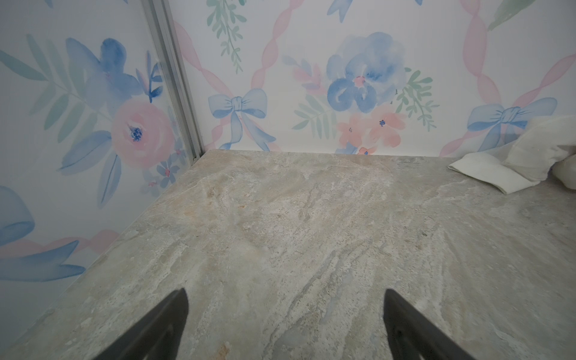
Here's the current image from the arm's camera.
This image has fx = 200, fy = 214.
[request] For my depth test, please say which of the point at column 226, row 187 and the point at column 345, row 280 is the farther object.
[reply] point at column 226, row 187
[request] What's the distance to the point at column 150, row 53 from the camera position? I need it in inches. Number only.
[reply] 15.4
[request] What's the distance to the point at column 453, row 73 from the camera position? I need it in inches. Number only.
[reply] 15.3
[request] Estimate the camera's range to the point at column 504, row 259. I need it in inches. Number only.
[reply] 9.1
[request] Find the depth of the point at column 415, row 42. I need it in inches. Number only.
[reply] 14.8
[request] Work out how far the point at column 158, row 269 is from the point at column 415, row 42. I need it in inches. Number only.
[reply] 21.3
[request] how far between the point at column 453, row 73 and the point at column 150, row 53
I need it in inches. Number only.
[reply] 23.1
